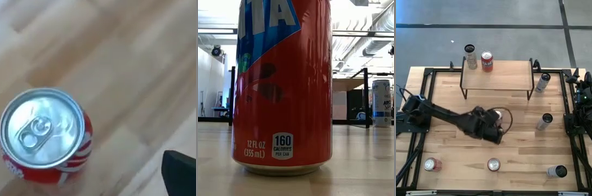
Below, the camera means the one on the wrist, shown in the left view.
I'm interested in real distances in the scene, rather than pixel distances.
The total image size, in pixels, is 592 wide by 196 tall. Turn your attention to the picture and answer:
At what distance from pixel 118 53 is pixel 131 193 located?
0.541 feet

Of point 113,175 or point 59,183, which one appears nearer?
point 59,183

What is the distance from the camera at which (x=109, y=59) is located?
33.6 cm

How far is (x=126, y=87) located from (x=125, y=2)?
12.7 centimetres

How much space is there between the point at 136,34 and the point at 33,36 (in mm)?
130

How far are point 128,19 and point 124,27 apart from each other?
0.01 metres

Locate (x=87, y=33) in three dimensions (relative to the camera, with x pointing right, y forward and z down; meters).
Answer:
(-0.015, 0.353, -0.082)

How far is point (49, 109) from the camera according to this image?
0.17 m

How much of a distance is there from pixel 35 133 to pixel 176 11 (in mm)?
279

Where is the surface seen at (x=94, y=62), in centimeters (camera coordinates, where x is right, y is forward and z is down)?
(-0.6, 33.4, -4.3)

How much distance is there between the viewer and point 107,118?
302 mm

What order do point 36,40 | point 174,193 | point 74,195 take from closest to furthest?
1. point 174,193
2. point 74,195
3. point 36,40

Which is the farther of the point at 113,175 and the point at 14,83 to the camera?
the point at 14,83

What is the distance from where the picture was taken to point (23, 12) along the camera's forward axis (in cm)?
36.7

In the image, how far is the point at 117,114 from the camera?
0.998ft

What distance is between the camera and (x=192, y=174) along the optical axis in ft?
0.31

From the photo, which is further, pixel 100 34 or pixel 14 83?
pixel 100 34

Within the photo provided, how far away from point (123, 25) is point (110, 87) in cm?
9.1

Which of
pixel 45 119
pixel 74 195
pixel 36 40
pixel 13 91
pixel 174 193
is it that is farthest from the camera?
pixel 36 40

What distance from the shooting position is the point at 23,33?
1.153 ft

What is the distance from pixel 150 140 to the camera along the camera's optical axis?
29.3 cm

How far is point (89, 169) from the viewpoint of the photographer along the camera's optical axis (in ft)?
0.90

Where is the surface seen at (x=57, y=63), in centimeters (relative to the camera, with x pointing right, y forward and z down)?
(-5.1, 33.1, -4.3)
